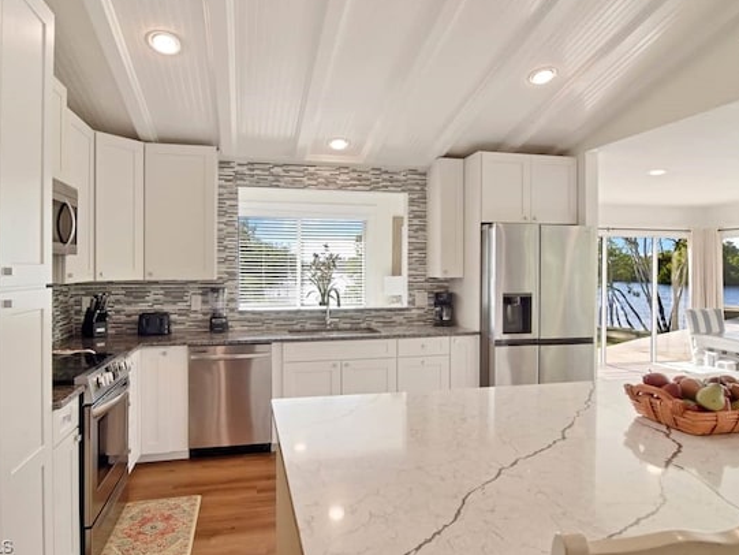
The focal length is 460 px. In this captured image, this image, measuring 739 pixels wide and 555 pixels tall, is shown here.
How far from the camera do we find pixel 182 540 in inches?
95.2

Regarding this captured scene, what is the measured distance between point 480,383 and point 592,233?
5.16 feet

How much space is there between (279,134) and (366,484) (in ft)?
10.0

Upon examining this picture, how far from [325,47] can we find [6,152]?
1.79 meters

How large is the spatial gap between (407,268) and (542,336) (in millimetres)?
1353

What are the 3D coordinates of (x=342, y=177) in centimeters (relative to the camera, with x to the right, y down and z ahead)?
(-26, -94, 427)

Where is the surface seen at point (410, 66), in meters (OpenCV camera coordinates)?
(0.26, -1.33, 2.88)

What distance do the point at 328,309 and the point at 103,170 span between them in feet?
6.99

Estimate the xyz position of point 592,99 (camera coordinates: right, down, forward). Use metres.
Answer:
(1.61, -1.30, 3.37)

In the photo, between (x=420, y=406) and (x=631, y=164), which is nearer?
(x=420, y=406)

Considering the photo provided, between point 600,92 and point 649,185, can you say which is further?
point 649,185

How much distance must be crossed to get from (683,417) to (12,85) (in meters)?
2.41

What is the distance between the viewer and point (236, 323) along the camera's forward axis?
4048 mm

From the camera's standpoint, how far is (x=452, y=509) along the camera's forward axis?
101cm

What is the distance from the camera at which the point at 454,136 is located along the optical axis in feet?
12.3

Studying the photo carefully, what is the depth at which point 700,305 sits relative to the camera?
6896 millimetres

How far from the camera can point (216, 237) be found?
3.73 metres

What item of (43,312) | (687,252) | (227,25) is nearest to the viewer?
(43,312)

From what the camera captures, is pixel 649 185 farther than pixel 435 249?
Yes

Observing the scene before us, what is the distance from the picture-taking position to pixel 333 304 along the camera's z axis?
495cm

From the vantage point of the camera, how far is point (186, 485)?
303cm

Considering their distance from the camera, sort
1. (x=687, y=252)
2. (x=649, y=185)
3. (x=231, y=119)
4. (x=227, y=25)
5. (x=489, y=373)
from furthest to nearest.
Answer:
1. (x=687, y=252)
2. (x=649, y=185)
3. (x=489, y=373)
4. (x=231, y=119)
5. (x=227, y=25)

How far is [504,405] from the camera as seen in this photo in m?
1.82
